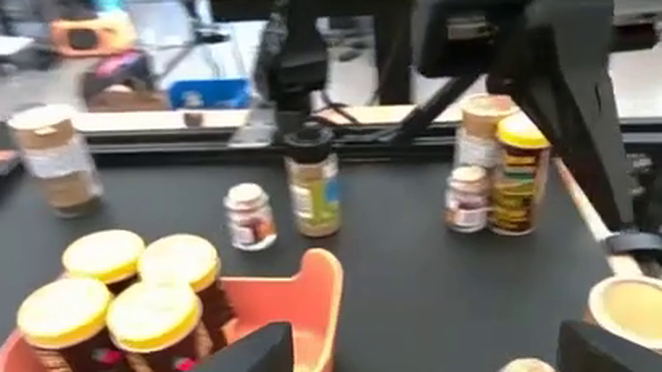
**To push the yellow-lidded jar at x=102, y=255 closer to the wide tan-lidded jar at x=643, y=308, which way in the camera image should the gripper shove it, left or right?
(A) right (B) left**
(A)

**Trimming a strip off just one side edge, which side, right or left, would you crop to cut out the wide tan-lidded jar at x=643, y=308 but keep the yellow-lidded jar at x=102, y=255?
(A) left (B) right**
(B)

